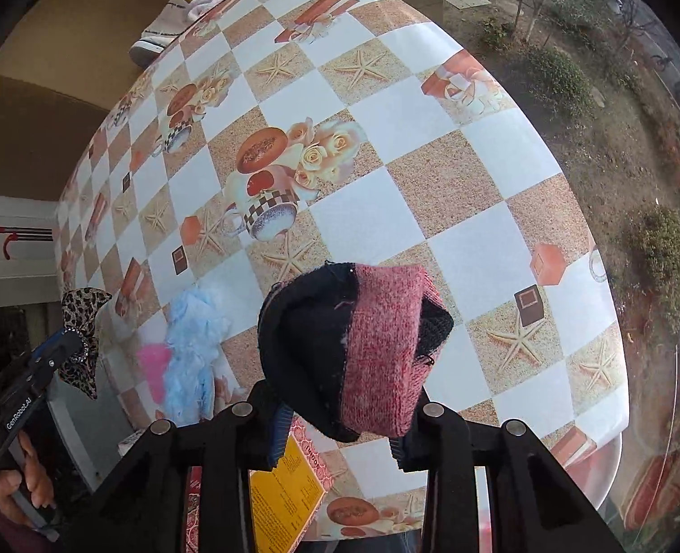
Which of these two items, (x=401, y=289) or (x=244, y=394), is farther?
(x=244, y=394)

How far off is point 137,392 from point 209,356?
204mm

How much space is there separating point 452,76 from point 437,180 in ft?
0.33

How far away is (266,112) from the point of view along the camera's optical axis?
0.22 m

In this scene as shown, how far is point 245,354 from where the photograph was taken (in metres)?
0.23

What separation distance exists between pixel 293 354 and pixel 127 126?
453 mm

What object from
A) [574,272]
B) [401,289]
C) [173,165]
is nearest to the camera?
[401,289]

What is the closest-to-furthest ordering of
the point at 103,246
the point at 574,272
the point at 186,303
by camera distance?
1. the point at 574,272
2. the point at 186,303
3. the point at 103,246

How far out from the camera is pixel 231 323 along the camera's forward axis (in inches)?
9.00

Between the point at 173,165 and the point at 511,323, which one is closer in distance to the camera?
the point at 511,323

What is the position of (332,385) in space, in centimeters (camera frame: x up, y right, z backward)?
(-3.0, -0.2, -7.2)

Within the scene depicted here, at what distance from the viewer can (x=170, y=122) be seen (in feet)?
0.84

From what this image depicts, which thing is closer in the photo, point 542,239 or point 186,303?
point 542,239

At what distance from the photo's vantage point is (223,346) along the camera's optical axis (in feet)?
0.76

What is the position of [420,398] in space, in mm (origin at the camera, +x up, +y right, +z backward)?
(-39, 26, -81)

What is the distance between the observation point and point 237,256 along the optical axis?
22.5 centimetres

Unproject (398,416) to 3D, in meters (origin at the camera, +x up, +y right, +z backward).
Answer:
(-0.037, 0.016, -0.066)

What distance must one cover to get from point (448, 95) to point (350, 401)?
22.0 cm

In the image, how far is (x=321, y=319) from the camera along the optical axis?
0.08 metres

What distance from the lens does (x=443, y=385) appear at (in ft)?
0.59

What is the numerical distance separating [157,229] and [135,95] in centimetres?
27.0

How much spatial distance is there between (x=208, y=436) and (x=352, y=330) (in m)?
0.05

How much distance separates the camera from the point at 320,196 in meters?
0.20
